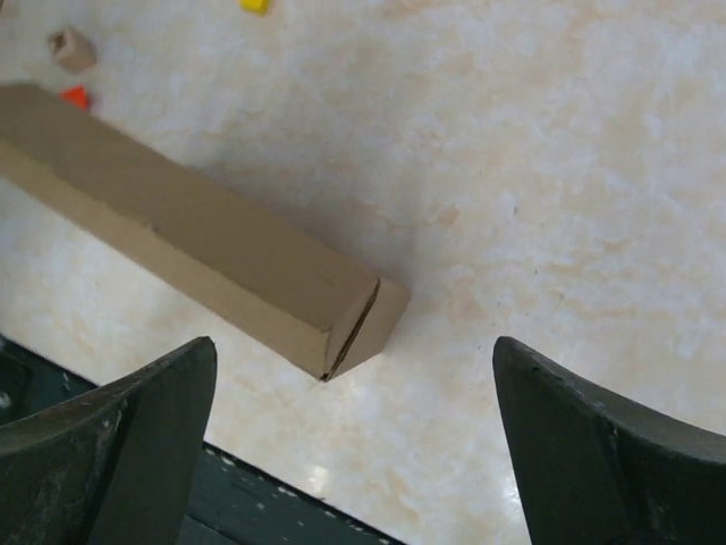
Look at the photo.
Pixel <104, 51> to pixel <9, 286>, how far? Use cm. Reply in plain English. The segment joining pixel <104, 51> and pixel <9, 286> has a length of 26.7 cm.
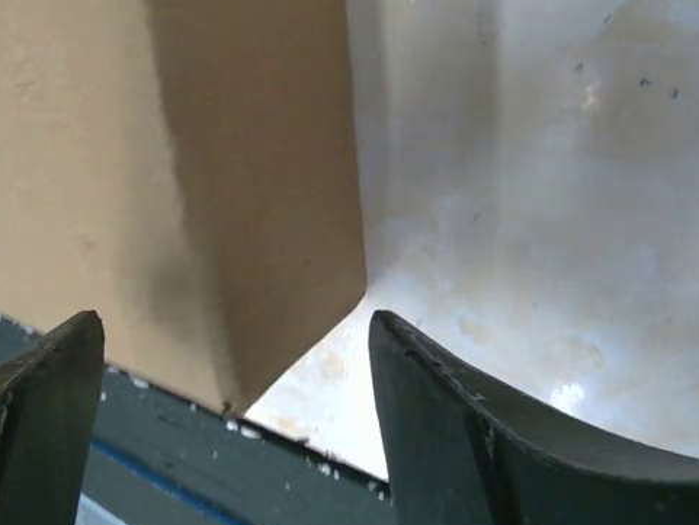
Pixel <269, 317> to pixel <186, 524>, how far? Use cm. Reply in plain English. The segment joining pixel <269, 317> and pixel <186, 524> has a length of 21.0 cm.
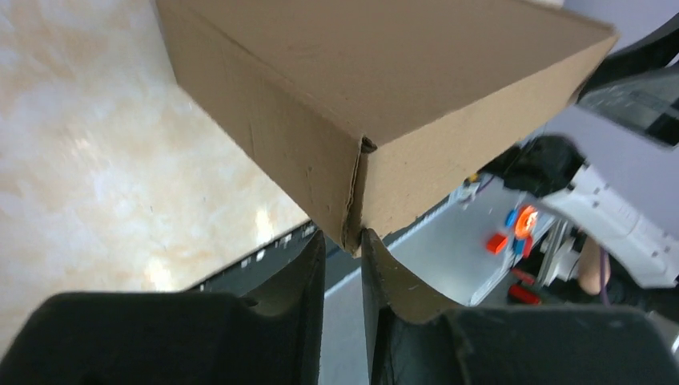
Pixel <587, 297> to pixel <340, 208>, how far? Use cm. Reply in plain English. The segment joining pixel <587, 297> and pixel <340, 208> has a length of 152.2 cm.
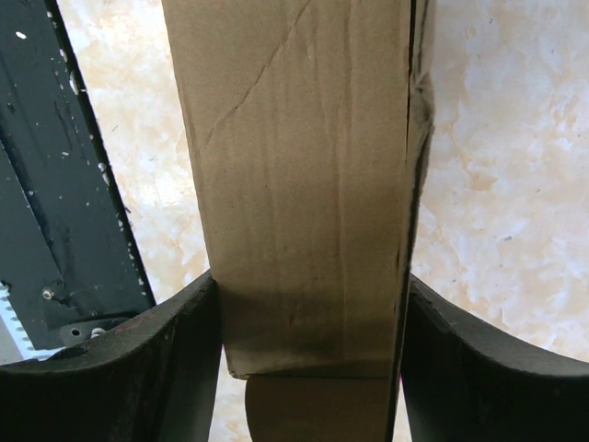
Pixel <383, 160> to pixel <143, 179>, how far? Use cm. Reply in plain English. The segment joining pixel <383, 160> and pixel <143, 179> has a length of 24.7 cm.
